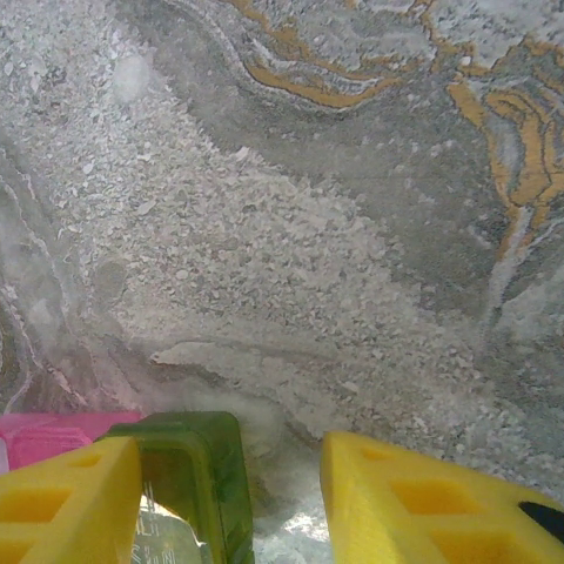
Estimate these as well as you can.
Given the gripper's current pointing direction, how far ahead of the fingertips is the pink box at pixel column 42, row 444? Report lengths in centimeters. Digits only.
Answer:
1.3
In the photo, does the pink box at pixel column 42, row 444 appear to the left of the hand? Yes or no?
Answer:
yes
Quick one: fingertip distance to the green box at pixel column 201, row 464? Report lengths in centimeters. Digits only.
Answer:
0.6
